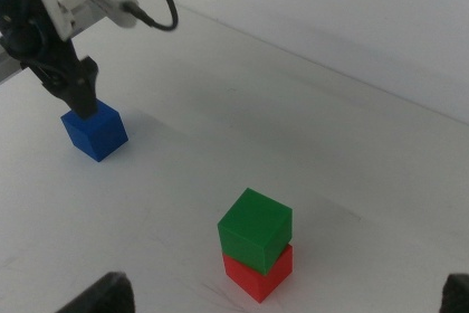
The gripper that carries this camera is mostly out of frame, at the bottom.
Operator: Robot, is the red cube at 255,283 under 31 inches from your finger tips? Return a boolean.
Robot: True
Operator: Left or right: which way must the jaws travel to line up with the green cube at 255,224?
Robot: Left
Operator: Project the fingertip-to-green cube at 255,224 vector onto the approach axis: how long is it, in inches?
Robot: 12.3 inches
